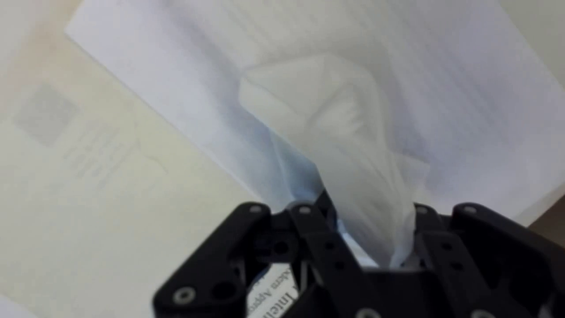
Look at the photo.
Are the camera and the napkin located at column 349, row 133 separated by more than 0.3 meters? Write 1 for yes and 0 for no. 0
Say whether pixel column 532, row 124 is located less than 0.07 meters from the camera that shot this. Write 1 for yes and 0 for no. 0
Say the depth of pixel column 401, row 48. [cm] 15.8 centimeters
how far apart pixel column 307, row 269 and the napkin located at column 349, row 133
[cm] 6.3 centimeters
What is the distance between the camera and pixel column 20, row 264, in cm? 17.5 centimeters
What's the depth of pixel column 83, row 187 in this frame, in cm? 16.6 centimeters
